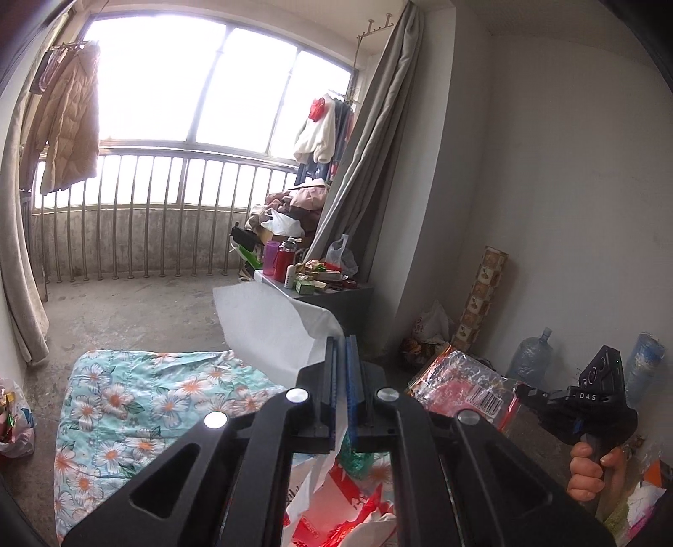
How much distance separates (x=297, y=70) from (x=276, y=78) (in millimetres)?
237

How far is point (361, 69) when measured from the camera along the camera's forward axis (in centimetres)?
204.0

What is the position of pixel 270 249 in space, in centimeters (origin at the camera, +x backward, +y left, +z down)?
(-116.8, 31.1, -15.9)

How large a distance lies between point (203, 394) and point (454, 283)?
171.3 cm

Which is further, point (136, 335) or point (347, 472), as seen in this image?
point (136, 335)

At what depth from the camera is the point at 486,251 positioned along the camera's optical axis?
131.7cm

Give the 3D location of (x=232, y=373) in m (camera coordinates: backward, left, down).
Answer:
(-0.408, 0.183, 0.156)

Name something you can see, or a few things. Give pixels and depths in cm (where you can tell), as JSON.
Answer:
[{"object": "grey cabinet", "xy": [332, 299], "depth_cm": 118.0}, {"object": "tall box", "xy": [484, 295], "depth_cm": 134.1}, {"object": "floral quilt", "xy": [139, 404], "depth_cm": 27.7}, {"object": "full trash bag", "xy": [13, 421]}]

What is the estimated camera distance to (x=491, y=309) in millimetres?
1491

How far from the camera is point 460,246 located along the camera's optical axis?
5.326ft

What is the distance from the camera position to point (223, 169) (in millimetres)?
1786

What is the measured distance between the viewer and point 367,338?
1.54m

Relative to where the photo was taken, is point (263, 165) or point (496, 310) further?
point (263, 165)

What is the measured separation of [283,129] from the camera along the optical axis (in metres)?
2.05

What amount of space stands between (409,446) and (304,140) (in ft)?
6.98

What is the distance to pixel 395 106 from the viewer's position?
3.924ft

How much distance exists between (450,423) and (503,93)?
214.2cm

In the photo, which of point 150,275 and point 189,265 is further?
point 189,265
